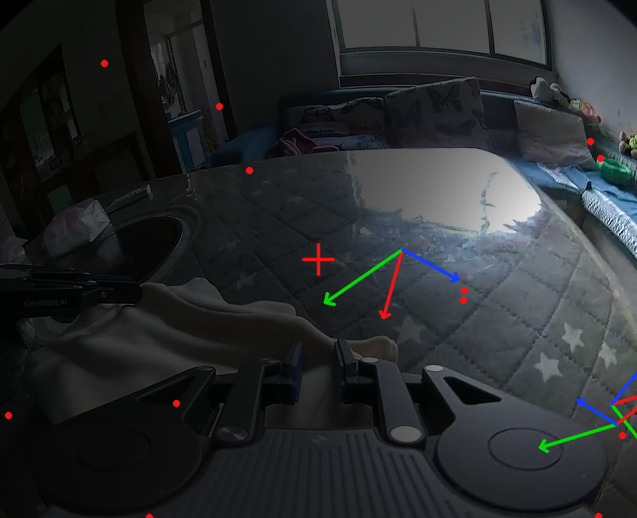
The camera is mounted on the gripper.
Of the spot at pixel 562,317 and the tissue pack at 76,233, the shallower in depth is the spot at pixel 562,317.
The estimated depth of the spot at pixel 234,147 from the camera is 129.7 centimetres.
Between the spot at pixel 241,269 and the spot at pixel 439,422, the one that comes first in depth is the spot at pixel 439,422.
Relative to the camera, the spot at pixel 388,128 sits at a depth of 158.3 centimetres.
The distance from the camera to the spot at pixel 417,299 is 21.5 centimetres.
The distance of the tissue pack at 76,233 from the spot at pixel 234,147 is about 106.6 centimetres.
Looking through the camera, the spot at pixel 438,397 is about 7.4 centimetres away.
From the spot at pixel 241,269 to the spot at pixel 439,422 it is 24.2 centimetres.
